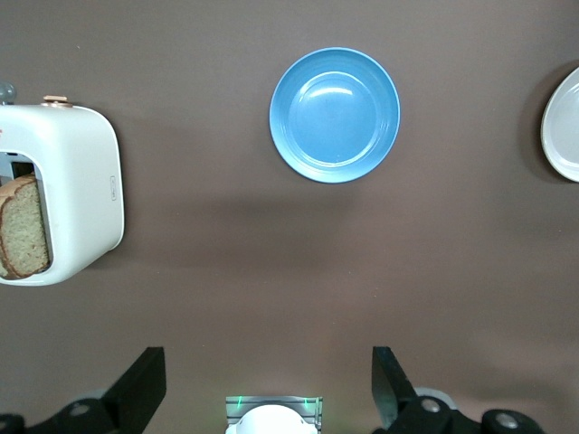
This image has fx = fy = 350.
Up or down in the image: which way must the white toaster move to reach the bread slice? Down.
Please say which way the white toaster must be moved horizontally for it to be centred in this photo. Right.
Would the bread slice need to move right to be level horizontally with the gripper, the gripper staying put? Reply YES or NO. YES.
